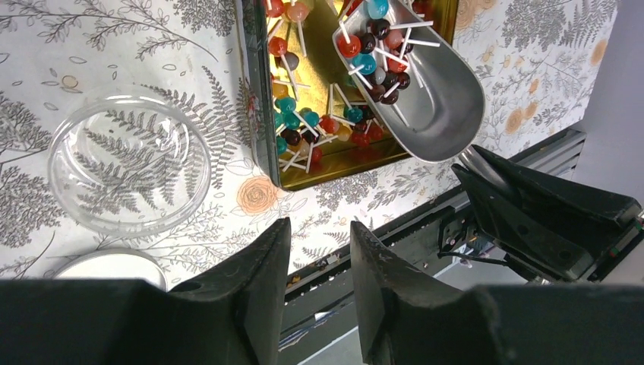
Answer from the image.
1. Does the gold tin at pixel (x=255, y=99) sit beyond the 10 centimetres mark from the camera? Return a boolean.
True
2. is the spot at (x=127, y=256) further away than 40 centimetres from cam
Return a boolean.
False
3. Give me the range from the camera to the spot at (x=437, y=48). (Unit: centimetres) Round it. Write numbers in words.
Twenty-five centimetres.
